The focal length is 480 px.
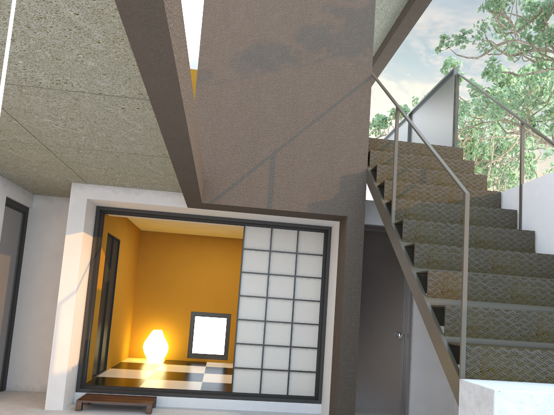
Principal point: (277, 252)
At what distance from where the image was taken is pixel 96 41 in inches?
80.3

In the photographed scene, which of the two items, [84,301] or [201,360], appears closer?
[84,301]

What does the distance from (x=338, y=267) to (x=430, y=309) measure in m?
1.82

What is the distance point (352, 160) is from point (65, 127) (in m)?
2.68

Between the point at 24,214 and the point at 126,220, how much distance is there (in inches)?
59.5

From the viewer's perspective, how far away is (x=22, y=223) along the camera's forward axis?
5318mm

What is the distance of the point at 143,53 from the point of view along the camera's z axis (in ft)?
5.97

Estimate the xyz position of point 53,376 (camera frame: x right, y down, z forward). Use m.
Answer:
(-2.11, 1.17, 4.51)

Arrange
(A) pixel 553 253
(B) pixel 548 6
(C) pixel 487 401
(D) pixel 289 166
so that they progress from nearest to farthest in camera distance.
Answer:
(C) pixel 487 401 < (A) pixel 553 253 < (D) pixel 289 166 < (B) pixel 548 6

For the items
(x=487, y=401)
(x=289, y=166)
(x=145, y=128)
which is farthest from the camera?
(x=289, y=166)

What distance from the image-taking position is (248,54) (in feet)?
15.5

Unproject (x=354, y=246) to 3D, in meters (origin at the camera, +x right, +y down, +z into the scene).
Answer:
(0.76, -0.06, 4.66)

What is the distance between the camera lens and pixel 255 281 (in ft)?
17.4

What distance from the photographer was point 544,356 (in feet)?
8.88

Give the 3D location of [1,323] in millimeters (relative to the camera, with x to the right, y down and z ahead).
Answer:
(-2895, 745, 5017)

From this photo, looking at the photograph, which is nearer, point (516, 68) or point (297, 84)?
point (297, 84)

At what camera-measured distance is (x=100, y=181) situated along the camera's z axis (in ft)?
15.0

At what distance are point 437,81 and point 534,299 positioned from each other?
16.0 metres

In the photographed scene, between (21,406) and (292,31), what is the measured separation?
4521mm

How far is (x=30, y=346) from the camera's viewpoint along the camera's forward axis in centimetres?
528

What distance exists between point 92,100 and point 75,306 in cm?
257

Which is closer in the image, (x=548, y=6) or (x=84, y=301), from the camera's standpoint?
(x=84, y=301)

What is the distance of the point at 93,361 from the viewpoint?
5498 millimetres
